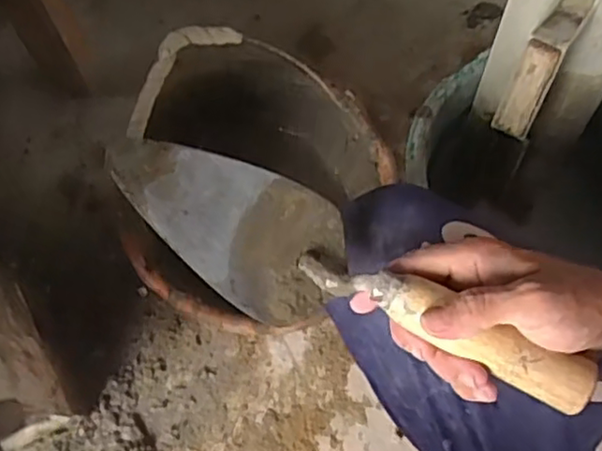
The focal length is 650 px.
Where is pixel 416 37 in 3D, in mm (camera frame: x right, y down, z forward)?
(149, -244, 850)

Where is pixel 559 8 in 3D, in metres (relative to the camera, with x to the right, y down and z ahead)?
(0.222, -0.186, 0.565)

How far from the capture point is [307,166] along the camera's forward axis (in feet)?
2.17

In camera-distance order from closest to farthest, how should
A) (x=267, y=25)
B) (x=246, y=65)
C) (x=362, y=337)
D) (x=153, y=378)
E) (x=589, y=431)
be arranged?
1. (x=589, y=431)
2. (x=362, y=337)
3. (x=246, y=65)
4. (x=153, y=378)
5. (x=267, y=25)

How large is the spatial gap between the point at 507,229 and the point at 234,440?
0.36 metres

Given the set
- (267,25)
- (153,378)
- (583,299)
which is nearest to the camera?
(583,299)

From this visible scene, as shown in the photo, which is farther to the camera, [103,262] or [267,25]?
[267,25]

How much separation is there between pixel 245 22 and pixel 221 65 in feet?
0.81

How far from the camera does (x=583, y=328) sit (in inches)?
13.74

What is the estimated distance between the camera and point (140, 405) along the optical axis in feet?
2.25

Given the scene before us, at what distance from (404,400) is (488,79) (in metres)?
0.34

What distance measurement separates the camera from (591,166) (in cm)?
66.4

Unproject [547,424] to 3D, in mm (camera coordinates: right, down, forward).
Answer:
(153, 123, 408)

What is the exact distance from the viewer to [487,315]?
0.34 m

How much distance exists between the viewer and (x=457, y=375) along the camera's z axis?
36.9cm

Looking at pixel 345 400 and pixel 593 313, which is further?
pixel 345 400

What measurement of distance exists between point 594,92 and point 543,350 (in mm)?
318

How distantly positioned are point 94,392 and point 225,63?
0.36 meters

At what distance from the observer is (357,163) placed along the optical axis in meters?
0.62

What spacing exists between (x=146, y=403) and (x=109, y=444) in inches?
2.13

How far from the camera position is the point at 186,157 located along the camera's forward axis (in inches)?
16.00

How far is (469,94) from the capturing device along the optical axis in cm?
63.9
